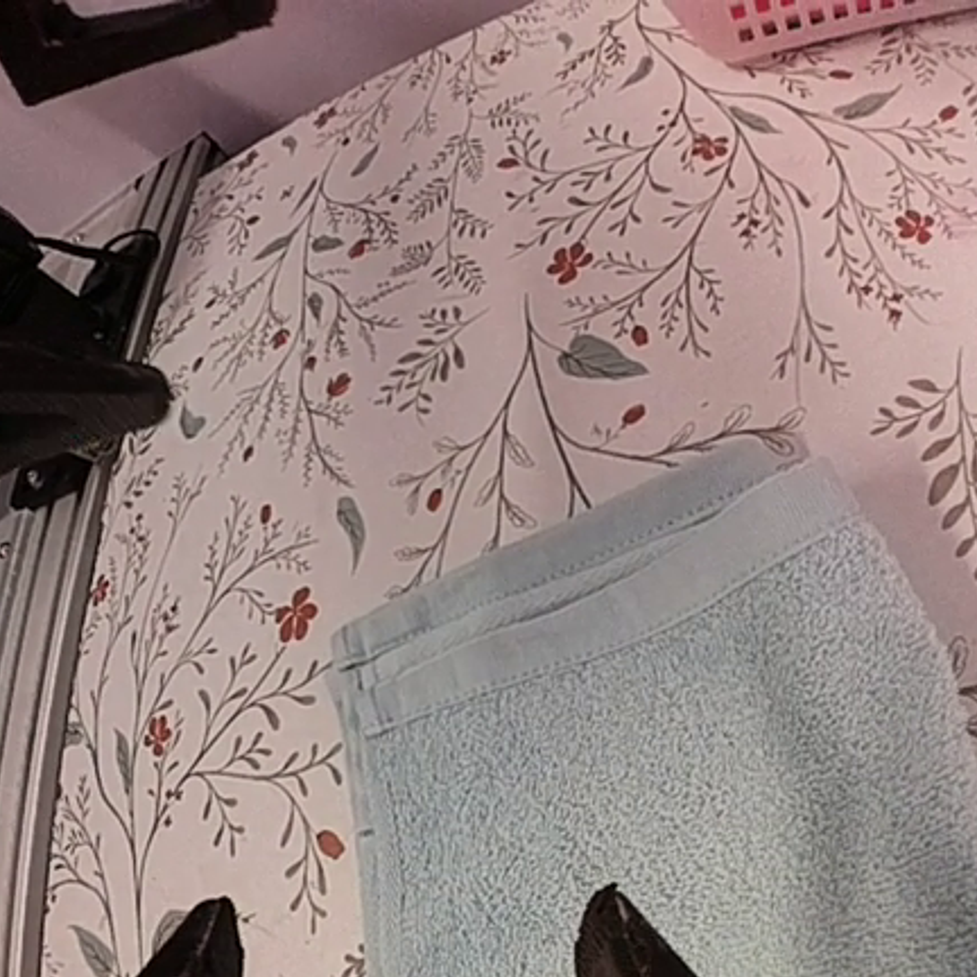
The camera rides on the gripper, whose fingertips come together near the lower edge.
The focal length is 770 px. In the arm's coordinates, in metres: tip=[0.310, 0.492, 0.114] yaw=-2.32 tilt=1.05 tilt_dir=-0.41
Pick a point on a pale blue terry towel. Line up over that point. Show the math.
Pale blue terry towel: pixel (684, 699)
Going straight down, the gripper lands at: (620, 921)
Gap right in the picture ≈ 0.025 m
Gap up in the picture ≈ 0.049 m
Picture right, in the arm's axes = (cos(yaw), sin(yaw)) = (cos(-2.32), sin(-2.32)) = (-0.681, -0.732)
Picture up, in the arm's axes = (-sin(yaw), cos(yaw)) = (0.732, -0.681)
Move = gap right × picture right + gap up × picture up = 0.025 × (-0.681, -0.732) + 0.049 × (0.732, -0.681) = (0.019, -0.052) m
New position = tip + move = (0.310, 0.492) + (0.019, -0.052) = (0.329, 0.440) m
Length of the move = √(0.019² + (-0.052)²) = 0.055 m
Lined up before the move (within 0.02 m)? 0.055 ≥ 0.02, so no
